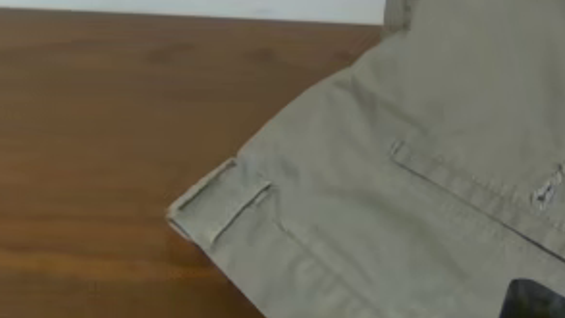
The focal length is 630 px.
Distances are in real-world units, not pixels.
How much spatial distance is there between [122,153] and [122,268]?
0.105m

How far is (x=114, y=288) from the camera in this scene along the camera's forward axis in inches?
12.56

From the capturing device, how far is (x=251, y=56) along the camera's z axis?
55.3cm

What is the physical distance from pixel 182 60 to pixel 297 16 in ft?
0.494

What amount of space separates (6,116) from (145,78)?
4.61 inches

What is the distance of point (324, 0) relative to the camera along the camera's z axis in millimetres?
620

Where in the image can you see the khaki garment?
(542,236)

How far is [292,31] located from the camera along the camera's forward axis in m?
0.607

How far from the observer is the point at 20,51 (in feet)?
1.663

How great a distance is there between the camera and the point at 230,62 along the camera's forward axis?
0.538 metres

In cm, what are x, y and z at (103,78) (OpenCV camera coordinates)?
(-14.5, -6.5, 48.9)

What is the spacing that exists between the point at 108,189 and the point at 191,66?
0.577ft

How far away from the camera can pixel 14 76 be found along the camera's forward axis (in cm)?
47.3

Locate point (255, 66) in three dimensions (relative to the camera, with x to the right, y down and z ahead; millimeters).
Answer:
(-24, -80, 537)

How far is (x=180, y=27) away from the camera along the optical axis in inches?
22.88
